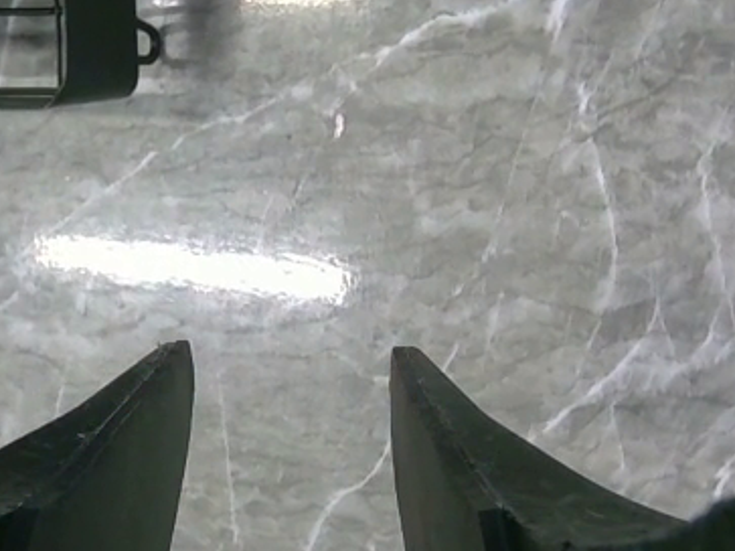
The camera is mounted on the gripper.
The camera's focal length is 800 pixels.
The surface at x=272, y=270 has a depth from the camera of thirty-four centimetres.
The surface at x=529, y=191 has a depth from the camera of thirty centimetres.
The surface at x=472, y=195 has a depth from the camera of thirty-one centimetres.
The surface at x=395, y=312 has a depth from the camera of thirty-three centimetres.
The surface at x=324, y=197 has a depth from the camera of thirty-two centimetres.
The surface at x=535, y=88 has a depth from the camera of twenty-nine centimetres.
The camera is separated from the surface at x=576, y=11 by twenty-eight centimetres.
